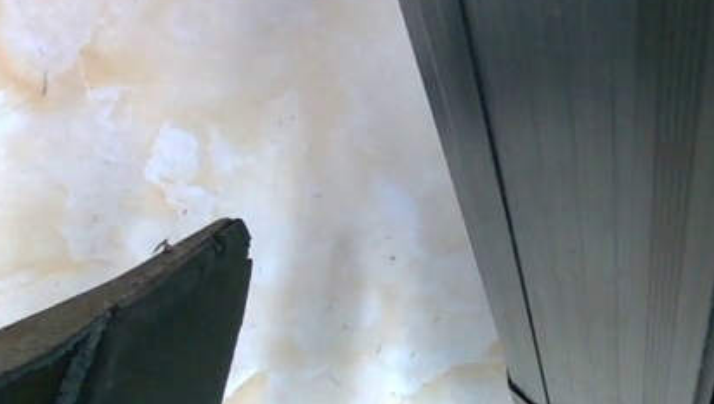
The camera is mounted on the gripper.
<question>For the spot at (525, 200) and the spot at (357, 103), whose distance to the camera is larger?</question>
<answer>My answer is the spot at (357, 103).</answer>
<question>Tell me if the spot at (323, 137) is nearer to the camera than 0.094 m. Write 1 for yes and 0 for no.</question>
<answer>0</answer>
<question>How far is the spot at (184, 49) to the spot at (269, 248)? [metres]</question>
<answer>Somewhere around 0.065 m.</answer>
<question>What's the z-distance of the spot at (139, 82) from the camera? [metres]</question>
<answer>Roughly 0.226 m from the viewpoint.</answer>
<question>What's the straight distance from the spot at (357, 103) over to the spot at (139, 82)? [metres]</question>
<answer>Approximately 0.064 m.</answer>
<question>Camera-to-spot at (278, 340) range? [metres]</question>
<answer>0.219 m from the camera.</answer>
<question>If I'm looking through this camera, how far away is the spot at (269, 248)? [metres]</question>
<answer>Maybe 0.223 m.</answer>
